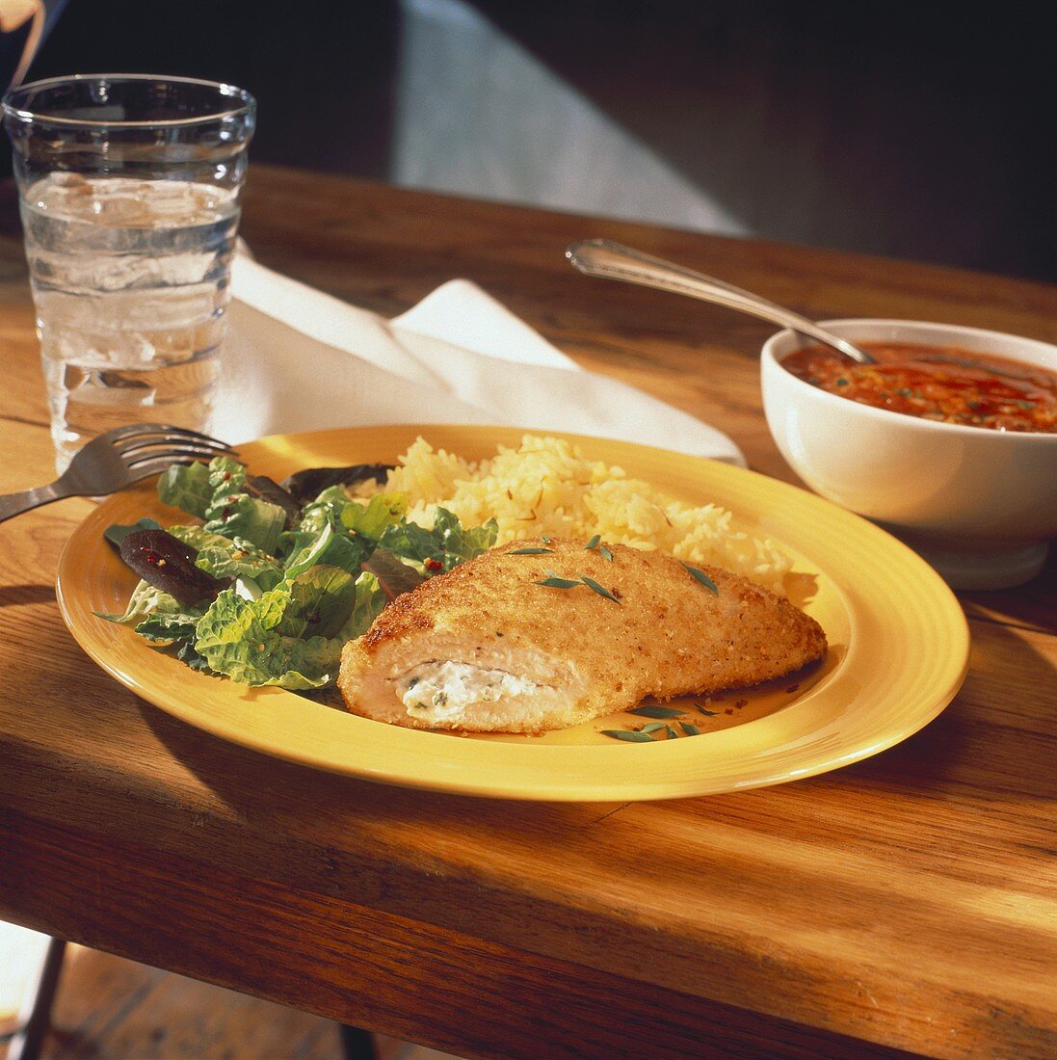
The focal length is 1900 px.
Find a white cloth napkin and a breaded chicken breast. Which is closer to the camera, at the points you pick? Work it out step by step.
White cloth napkin: pixel (420, 369), depth: about 78.6 cm
Breaded chicken breast: pixel (568, 640), depth: about 52.2 cm
Comparison: 52.2 < 78.6
Answer: breaded chicken breast
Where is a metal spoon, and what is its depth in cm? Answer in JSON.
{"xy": [697, 286], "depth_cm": 72.9}
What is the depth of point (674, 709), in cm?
52.9
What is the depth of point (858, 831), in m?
0.497
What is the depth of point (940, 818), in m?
0.505
